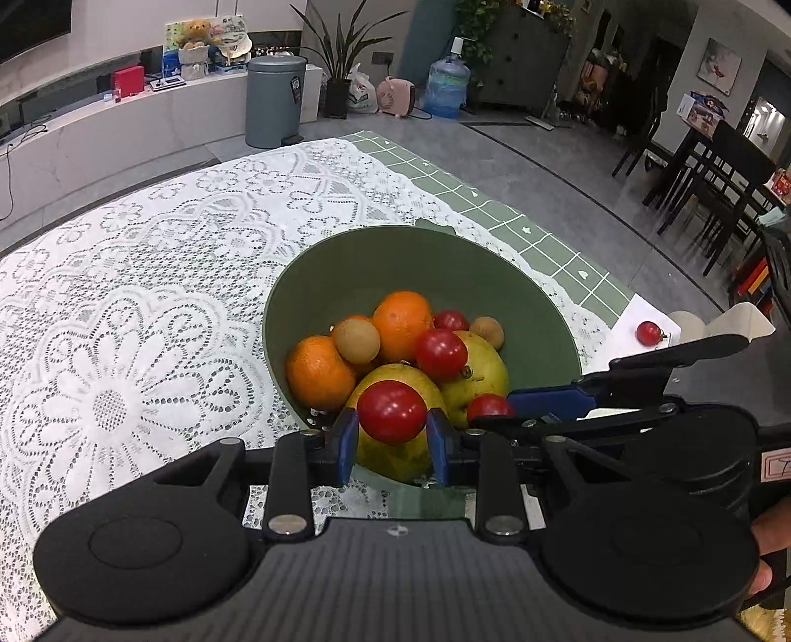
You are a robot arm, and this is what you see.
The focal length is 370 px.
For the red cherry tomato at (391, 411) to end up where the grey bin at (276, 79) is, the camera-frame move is 48.2 centimetres to the left, 103.6 centimetres up and 102.2 centimetres forward.
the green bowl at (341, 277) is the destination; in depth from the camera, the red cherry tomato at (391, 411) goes farther
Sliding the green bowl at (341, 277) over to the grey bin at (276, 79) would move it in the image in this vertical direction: up.
